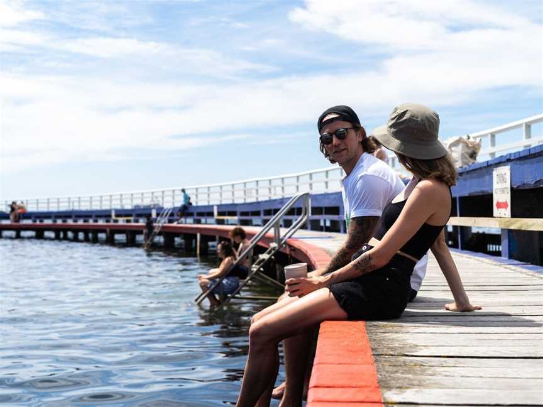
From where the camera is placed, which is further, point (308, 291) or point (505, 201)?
point (505, 201)

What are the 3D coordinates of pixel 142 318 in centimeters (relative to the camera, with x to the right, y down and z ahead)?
(-187, 166, 960)

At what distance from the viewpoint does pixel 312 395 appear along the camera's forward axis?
2271 millimetres

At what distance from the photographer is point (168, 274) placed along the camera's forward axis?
16.3 metres

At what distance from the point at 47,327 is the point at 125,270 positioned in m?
8.83

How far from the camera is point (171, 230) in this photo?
27.5 meters

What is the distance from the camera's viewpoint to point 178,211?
3238 cm

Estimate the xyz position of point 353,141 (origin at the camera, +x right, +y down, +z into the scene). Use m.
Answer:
(0.50, -0.38, 4.00)

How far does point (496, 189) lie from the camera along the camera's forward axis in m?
7.95

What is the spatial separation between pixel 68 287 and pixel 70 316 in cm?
429

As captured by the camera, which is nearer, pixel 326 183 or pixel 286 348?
pixel 286 348

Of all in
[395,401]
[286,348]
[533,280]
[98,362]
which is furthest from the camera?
[98,362]

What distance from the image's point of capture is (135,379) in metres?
6.00

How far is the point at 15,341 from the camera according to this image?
802cm

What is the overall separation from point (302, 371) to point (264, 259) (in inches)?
280

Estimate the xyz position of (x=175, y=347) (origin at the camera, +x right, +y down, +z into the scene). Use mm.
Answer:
(-1072, 1613, 7402)

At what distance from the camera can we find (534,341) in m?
3.09

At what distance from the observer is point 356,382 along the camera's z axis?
240cm

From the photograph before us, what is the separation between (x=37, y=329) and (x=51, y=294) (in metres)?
4.10

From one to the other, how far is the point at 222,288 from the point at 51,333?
2.67 meters

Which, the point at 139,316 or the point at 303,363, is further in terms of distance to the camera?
the point at 139,316

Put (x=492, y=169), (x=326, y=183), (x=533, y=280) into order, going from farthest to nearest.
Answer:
(x=326, y=183), (x=492, y=169), (x=533, y=280)

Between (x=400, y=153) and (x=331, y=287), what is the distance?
766 mm
